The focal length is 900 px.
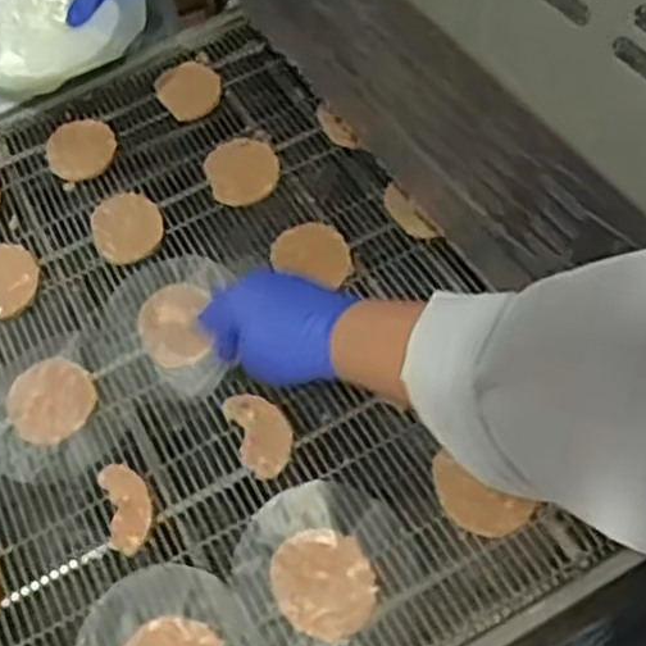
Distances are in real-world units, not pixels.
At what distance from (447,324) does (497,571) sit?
0.650ft

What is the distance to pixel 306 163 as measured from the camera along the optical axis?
31.20 inches

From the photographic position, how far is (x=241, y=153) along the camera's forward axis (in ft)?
2.594

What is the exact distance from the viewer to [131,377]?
0.692 meters

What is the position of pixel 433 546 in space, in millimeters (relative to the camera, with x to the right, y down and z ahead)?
(73, 148, 615)

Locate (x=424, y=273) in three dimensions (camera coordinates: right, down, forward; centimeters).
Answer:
(8.3, -4.1, 74.0)

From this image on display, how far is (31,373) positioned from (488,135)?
1.273 feet

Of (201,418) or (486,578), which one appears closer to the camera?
(486,578)

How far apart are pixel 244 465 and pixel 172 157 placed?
0.306 metres

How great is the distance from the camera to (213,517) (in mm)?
634

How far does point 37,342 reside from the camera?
71.6cm

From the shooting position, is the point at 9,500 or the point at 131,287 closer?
the point at 9,500

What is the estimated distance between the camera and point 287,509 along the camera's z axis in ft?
2.031

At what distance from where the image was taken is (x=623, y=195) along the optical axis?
48.4 centimetres

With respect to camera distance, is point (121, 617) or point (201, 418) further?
point (201, 418)

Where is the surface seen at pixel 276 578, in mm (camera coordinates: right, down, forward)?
(-31, 167, 599)

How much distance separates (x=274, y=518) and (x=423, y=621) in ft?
0.376

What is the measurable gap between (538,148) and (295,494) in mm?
279

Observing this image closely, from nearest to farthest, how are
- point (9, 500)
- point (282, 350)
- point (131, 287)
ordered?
point (282, 350) < point (9, 500) < point (131, 287)

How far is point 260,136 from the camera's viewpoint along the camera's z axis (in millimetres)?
810

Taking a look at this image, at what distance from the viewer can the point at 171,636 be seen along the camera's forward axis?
587mm

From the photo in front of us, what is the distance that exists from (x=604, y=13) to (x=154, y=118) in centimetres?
47.1

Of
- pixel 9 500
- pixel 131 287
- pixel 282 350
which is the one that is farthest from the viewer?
pixel 131 287
